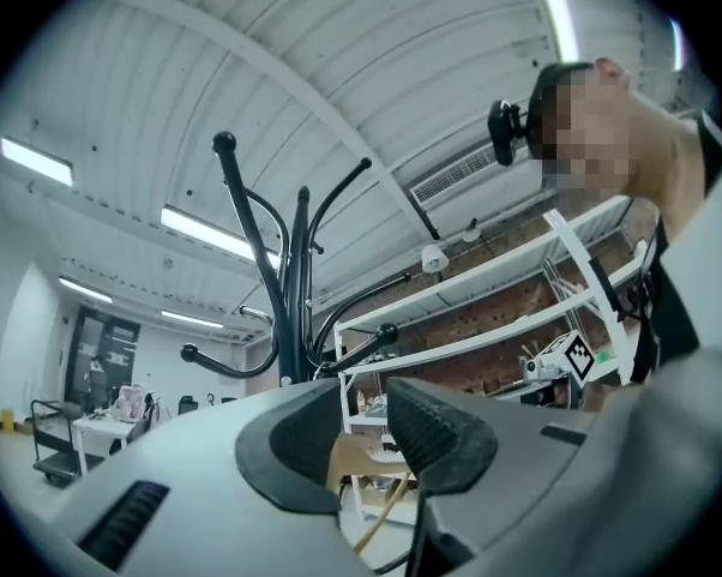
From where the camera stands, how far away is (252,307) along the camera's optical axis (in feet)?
11.25

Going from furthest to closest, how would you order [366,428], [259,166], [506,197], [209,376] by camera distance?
[209,376] > [366,428] > [506,197] > [259,166]

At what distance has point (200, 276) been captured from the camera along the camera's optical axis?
7.474ft

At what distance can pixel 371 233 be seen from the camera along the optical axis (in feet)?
7.07

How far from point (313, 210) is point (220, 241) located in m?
0.94

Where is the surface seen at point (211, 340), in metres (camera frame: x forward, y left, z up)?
(3.977, 4.050, -1.381)

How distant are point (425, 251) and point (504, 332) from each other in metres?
0.86

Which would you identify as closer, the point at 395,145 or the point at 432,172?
the point at 395,145

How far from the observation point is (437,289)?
1285mm

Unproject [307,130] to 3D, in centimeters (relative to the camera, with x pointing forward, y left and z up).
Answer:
(107.0, 38.9, 117.8)

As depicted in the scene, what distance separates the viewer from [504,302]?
1437mm

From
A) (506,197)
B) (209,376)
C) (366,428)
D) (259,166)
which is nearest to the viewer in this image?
(259,166)

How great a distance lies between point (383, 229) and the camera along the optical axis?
2.12 m

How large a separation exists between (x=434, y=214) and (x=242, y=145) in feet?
5.68

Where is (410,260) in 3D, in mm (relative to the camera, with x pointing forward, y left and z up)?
(2211, -620, 346)

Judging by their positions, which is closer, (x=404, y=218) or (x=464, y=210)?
(x=464, y=210)

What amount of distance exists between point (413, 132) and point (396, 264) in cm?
145.9

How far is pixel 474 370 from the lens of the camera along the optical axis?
4.710 ft

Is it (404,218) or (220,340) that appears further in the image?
(220,340)

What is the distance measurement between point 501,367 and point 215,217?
3.13m

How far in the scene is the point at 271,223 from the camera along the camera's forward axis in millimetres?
1767

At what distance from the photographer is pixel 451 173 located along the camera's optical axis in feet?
4.22

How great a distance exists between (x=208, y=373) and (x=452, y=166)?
6100 millimetres
